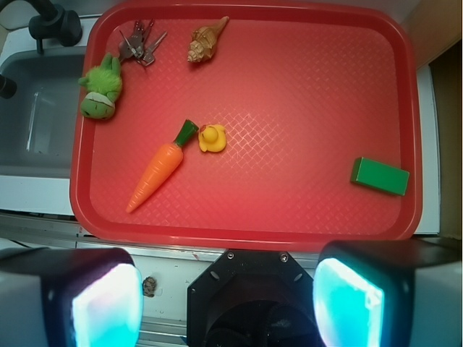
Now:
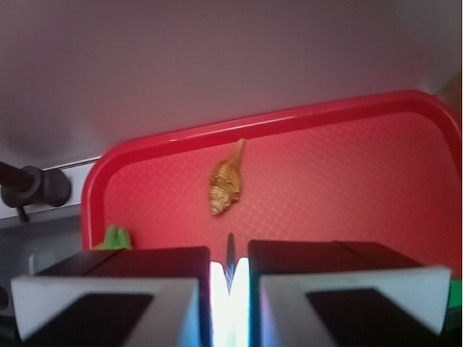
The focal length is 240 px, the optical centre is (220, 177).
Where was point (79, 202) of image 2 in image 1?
[86, 42]
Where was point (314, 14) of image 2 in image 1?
out of view
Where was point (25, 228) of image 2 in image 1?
[38, 63]
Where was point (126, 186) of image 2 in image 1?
[126, 36]
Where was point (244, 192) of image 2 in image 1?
[216, 56]
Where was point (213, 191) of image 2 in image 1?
[191, 43]
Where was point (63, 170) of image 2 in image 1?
[79, 18]
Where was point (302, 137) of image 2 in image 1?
[276, 27]
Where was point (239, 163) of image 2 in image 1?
[218, 34]
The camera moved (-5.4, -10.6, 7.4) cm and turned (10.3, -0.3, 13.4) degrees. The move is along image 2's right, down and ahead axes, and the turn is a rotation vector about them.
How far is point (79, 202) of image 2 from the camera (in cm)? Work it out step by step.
In image 1: (86, 42)
Lens distortion: too large to triangulate
Depth ≈ 26.8 cm
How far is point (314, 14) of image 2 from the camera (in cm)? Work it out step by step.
In image 1: out of view, so can't triangulate
Depth ≈ 15.9 cm
